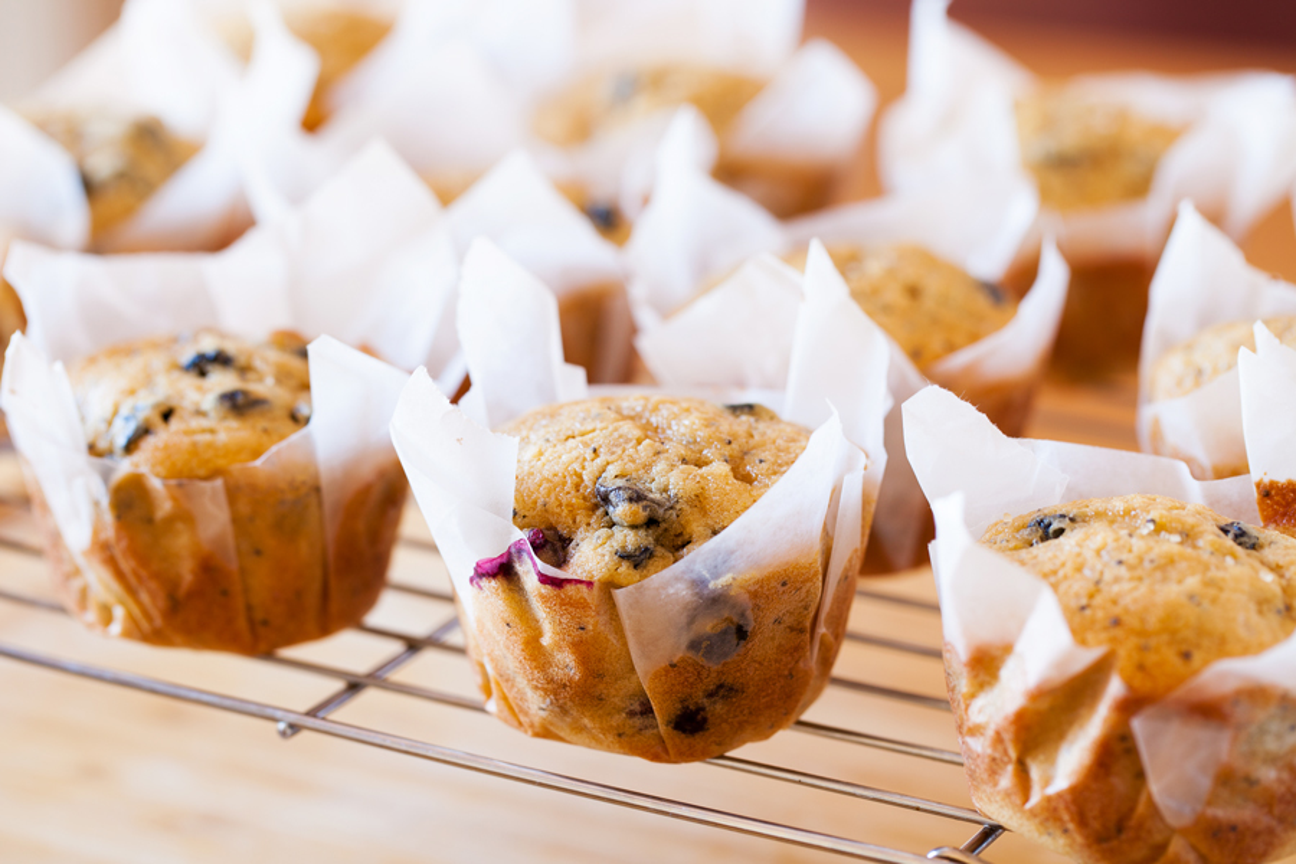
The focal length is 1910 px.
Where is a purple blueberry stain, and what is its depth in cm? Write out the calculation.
Location: (513, 559)
Edge pixels: (473, 565), (592, 582)
Apparent size = sqrt((592 - 473)**2 + (582 - 565)**2) = 120 px
True size ~ 2.1 cm
Depth = focal length * true size / apparent size = 1910 * 2.1 / 120 = 33.4 cm
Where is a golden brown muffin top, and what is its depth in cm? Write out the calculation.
Location: (642, 477)
Edge pixels: (516, 506), (807, 439)
Apparent size = sqrt((807 - 516)**2 + (506 - 439)**2) = 299 px
True size ~ 5.4 cm
Depth = focal length * true size / apparent size = 1910 * 5.4 / 299 = 34.5 cm
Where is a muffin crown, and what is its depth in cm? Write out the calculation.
Location: (193, 402)
Edge pixels: (81, 411), (308, 390)
Apparent size = sqrt((308 - 81)**2 + (411 - 390)**2) = 228 px
True size ~ 4.6 cm
Depth = focal length * true size / apparent size = 1910 * 4.6 / 228 = 38.5 cm
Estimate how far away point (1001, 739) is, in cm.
31.7
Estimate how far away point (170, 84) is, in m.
0.557
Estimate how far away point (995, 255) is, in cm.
48.7
